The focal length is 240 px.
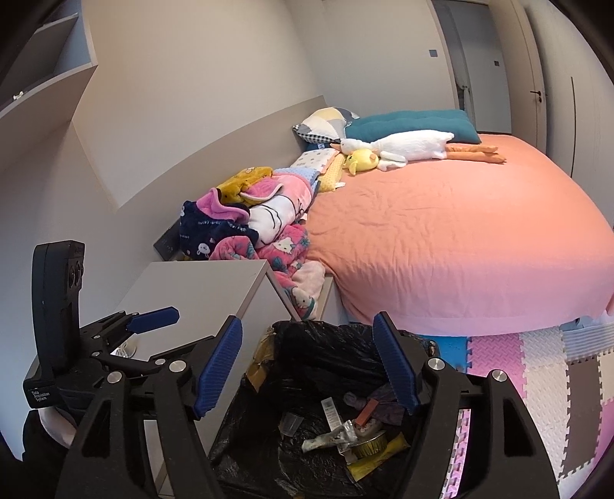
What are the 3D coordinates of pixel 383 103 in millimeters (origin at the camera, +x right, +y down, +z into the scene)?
(860, -1766, 2165)

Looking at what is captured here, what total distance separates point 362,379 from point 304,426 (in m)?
0.173

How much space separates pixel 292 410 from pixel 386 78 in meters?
2.926

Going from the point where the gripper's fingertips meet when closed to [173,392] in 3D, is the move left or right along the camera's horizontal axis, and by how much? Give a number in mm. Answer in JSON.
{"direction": "left", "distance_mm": 44}

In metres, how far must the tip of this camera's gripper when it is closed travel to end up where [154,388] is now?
0.089

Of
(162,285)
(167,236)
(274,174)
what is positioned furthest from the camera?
(274,174)

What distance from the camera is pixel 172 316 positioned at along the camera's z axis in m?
0.215

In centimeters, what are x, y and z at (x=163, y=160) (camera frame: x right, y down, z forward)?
(-52.9, -35.9, 69.6)

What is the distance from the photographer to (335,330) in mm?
408

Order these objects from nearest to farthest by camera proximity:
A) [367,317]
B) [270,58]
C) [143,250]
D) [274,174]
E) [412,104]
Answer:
[143,250], [367,317], [274,174], [270,58], [412,104]

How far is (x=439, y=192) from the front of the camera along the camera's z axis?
94.1 cm

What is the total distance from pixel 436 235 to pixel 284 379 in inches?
27.17

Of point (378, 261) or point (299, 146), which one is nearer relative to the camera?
point (378, 261)

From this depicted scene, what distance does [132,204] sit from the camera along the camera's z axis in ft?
1.966

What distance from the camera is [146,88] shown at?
0.557 m

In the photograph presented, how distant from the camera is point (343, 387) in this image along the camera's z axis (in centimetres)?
47.4

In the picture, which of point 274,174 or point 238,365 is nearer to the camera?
point 238,365

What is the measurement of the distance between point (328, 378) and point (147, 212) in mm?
748

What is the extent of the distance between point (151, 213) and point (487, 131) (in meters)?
4.289

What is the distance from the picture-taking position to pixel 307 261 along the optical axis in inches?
33.83

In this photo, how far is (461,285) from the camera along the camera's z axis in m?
0.673

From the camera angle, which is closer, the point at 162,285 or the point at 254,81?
the point at 162,285

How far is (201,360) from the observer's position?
0.254 feet

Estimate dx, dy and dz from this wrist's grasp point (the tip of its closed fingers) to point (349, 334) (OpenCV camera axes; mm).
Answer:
(72, 96, 266)

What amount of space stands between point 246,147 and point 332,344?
111.2 cm

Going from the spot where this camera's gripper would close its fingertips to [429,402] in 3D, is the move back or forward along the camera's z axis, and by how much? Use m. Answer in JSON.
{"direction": "back", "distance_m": 0.071}

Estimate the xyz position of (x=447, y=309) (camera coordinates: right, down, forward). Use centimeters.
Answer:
(51.4, 18.9, 74.4)
